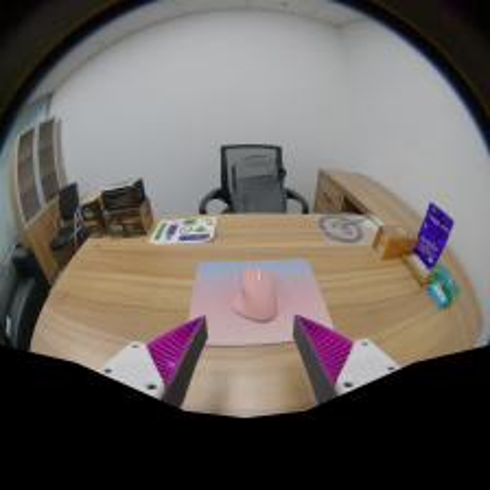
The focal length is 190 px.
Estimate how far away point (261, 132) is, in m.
1.438
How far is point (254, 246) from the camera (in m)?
0.503
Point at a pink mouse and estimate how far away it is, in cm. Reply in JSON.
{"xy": [257, 300], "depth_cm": 31.9}
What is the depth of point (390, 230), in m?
0.428
